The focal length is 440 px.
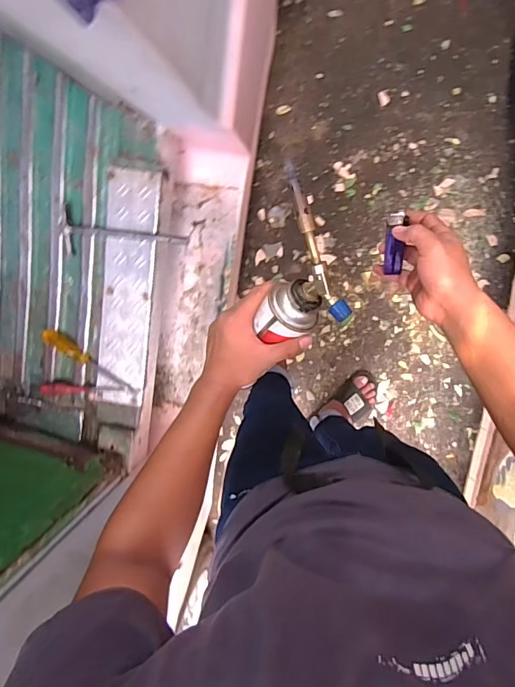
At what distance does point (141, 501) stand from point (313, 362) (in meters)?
0.949

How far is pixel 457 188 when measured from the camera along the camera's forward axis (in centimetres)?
121.9

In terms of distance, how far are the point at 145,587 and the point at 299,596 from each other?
7.27 inches

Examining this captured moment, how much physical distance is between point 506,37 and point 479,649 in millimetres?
1433

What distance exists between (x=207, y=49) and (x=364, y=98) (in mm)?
746

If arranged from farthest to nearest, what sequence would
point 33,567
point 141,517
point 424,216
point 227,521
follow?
1. point 33,567
2. point 227,521
3. point 424,216
4. point 141,517

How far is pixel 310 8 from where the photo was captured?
3.961 ft

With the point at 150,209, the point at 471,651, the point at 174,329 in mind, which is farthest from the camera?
the point at 174,329

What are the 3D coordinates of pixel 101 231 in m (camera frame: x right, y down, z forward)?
(-0.302, -0.215, 0.853)

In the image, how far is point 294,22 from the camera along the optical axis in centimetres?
121.5

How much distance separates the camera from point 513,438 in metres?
0.409

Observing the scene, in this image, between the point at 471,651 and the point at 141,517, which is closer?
the point at 471,651

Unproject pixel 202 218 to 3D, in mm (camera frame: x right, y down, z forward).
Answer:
(-127, -288, 1020)

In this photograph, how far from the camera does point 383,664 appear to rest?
21.7 centimetres

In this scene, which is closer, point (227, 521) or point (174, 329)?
point (227, 521)

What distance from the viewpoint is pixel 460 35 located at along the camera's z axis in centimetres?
117.2

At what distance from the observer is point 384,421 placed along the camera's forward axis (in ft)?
4.313

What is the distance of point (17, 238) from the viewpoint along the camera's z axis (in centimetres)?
88.6

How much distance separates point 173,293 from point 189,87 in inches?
21.49

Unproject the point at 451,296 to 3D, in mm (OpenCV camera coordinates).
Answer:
(193, -47, 439)

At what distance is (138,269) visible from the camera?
0.859m

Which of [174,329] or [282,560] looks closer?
[282,560]

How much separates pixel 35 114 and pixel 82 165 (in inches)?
5.18
